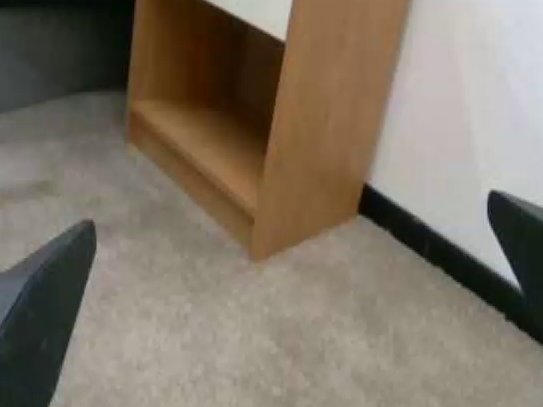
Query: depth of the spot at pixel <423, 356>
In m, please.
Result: Depth: 0.743 meters.
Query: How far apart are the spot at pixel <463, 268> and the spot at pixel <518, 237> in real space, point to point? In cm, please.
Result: I'd say 84.9 centimeters.
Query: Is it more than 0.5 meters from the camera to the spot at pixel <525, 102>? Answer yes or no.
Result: Yes
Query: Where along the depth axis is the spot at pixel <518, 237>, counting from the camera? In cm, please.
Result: Roughly 11.7 centimeters from the viewpoint.
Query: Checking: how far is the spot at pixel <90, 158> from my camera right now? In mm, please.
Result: Maybe 934 millimeters.
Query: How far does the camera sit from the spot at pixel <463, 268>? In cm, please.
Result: Around 91.1 centimeters.
